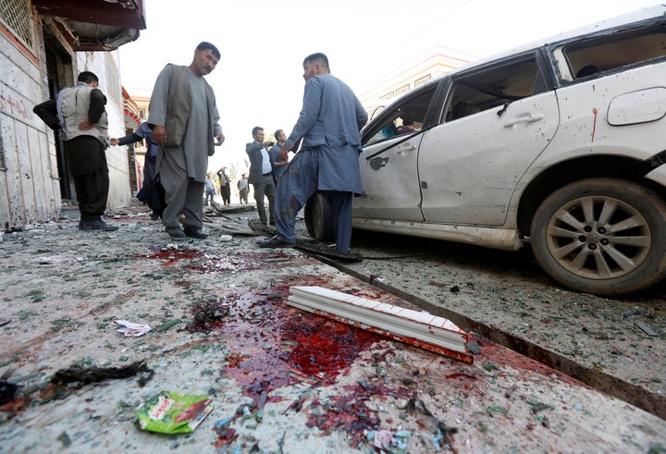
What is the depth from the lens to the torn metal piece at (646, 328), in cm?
158.5
